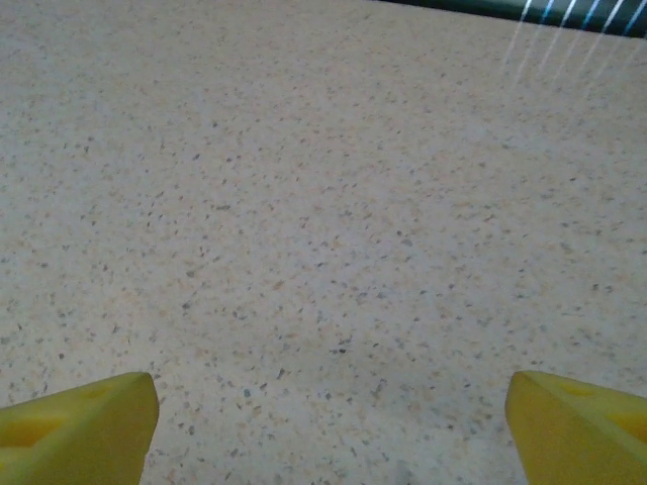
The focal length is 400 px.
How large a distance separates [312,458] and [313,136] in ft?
0.605

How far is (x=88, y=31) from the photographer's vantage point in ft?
1.080

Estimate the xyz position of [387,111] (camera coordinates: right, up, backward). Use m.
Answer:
(0.043, 0.093, -0.273)

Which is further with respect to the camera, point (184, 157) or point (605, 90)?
point (605, 90)

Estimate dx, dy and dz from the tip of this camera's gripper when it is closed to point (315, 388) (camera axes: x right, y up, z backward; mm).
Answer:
(-5, -23, -68)

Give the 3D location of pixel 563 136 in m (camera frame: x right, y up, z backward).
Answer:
(0.159, 0.073, -0.261)

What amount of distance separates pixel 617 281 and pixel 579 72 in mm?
201

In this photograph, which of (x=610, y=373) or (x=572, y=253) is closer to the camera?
(x=610, y=373)

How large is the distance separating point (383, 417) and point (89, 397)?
111mm

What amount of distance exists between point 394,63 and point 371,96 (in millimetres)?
51

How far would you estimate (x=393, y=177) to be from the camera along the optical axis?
23.5 centimetres

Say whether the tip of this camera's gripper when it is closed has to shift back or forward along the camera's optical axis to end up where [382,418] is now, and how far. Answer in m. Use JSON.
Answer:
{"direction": "forward", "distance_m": 0.062}

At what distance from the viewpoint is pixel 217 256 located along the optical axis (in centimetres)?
19.9

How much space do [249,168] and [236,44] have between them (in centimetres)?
14.9

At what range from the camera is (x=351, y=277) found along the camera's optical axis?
193 millimetres

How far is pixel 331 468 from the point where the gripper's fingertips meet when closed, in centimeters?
7.0

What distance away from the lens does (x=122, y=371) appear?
16.4 centimetres

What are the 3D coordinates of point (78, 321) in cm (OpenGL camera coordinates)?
(-11.1, -3.4, -17.6)

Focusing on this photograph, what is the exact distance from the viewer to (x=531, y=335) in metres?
0.177

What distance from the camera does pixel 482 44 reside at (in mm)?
331

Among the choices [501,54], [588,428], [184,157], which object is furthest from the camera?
[501,54]

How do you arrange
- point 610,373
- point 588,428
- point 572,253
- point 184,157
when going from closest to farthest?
point 588,428, point 610,373, point 572,253, point 184,157

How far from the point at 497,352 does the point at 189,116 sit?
0.763 feet

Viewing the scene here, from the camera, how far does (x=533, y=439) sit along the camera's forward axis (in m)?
0.083

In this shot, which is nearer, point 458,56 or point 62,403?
point 62,403

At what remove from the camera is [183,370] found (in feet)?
0.539

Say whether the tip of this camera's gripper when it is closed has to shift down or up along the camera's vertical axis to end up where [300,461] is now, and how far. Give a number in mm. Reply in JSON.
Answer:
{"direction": "down", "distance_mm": 45}
